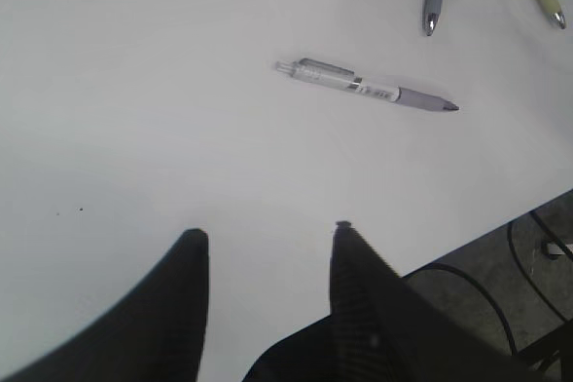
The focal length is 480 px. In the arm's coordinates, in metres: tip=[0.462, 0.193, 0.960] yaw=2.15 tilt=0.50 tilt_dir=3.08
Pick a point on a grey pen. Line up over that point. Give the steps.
Grey pen: pixel (310, 70)
Spot straight below the gripper: (172, 194)
Offset right in the picture ≈ 0.090 m
Offset up in the picture ≈ 0.083 m
Picture right, in the arm's axes = (cos(yaw), sin(yaw)) = (cos(2.15), sin(2.15)) = (-0.547, 0.837)
Picture up, in the arm's axes = (-sin(yaw), cos(yaw)) = (-0.837, -0.547)
Move = offset right * picture right + offset up * picture up = 0.090 * (-0.547, 0.837) + 0.083 * (-0.837, -0.547) = (-0.119, 0.030) m
Goal = tip + move = (0.462, 0.193) + (-0.119, 0.030) = (0.343, 0.223) m
Distance to move = sqrt((-0.119)^2 + 0.030^2) = 0.123 m
Lined up before moving (within 0.02 m)? 0.123 >= 0.02, so no
